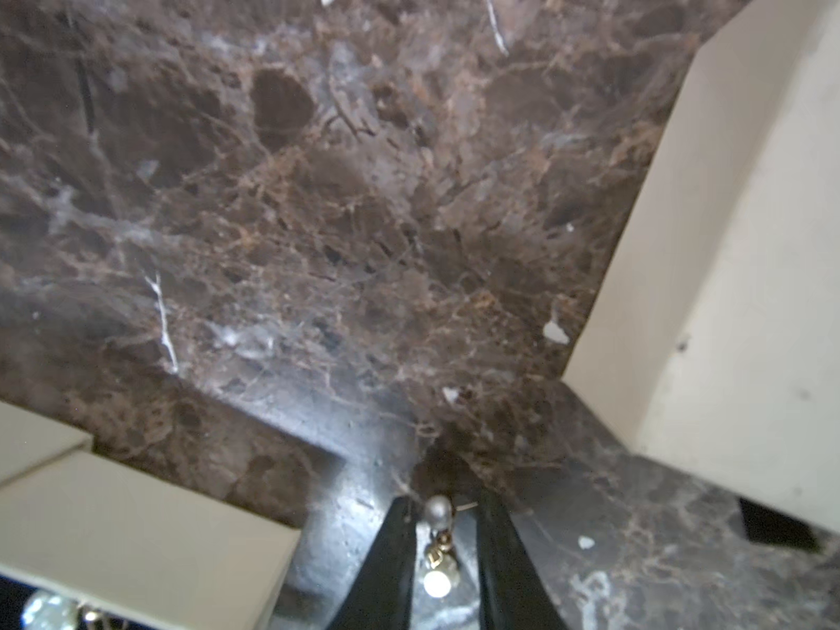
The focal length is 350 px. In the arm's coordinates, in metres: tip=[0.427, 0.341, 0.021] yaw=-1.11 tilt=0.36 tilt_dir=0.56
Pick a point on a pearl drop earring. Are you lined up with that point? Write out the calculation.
Pearl drop earring: pixel (438, 513)
Spot straight below the gripper: (448, 514)
Error right in the picture ≈ -0.002 m
Error up in the picture ≈ 0.000 m
Picture right, in the arm's axes = (cos(yaw), sin(yaw)) = (cos(-1.11), sin(-1.11)) = (0.445, -0.896)
Picture up, in the arm's axes = (-sin(yaw), cos(yaw)) = (0.896, 0.445)
Move = error right * picture right + error up * picture up = -0.002 * (0.445, -0.896) + 0.000 * (0.896, 0.445) = (-0.001, 0.002) m
New position = tip + move = (0.427, 0.341) + (-0.001, 0.002) = (0.426, 0.343) m
Length of the move = sqrt((-0.001)^2 + 0.002^2) = 0.002 m
Lined up (within 0.02 m)? 0.002 < 0.02, so yes
